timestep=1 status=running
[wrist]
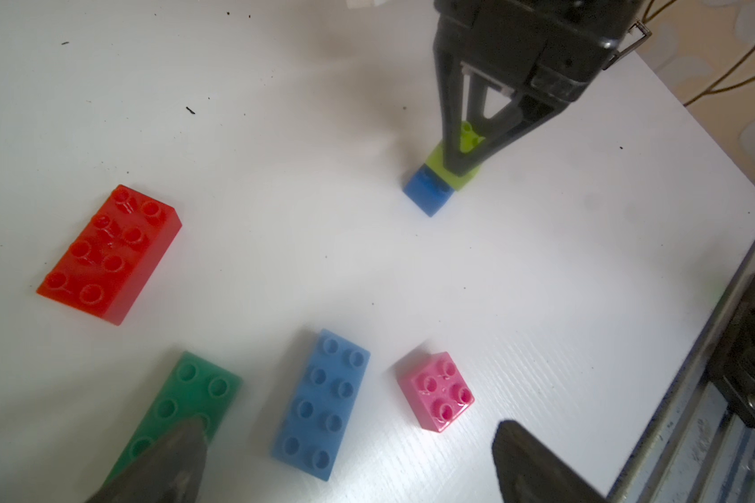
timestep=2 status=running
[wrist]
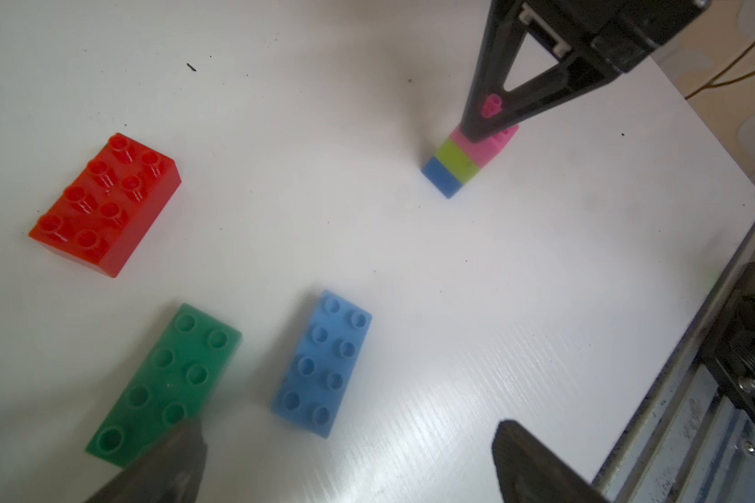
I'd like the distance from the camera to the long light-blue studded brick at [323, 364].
15.3 cm

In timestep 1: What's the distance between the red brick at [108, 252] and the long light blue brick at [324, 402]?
13.2 cm

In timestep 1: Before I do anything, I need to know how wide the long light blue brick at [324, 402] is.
3.1 cm

